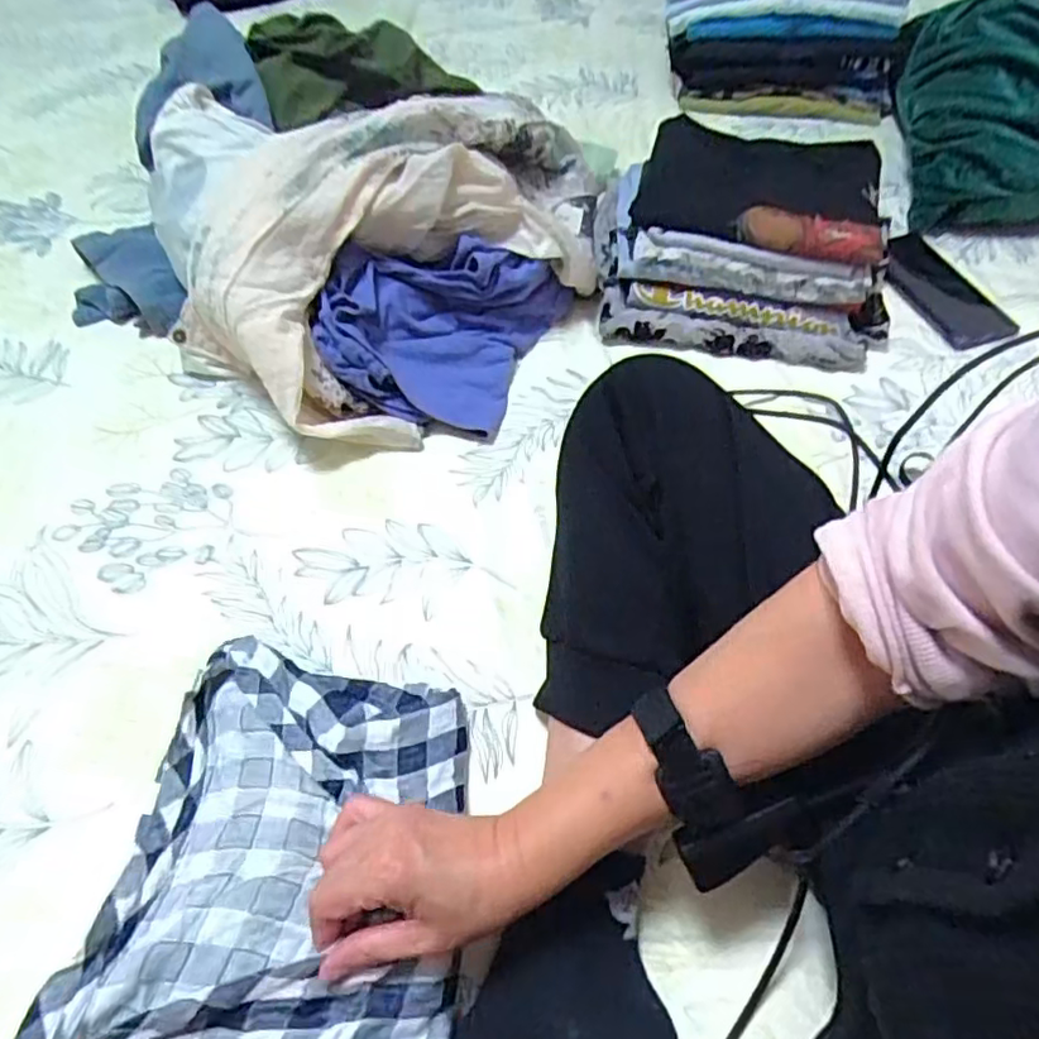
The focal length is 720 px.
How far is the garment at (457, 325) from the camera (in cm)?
65.2
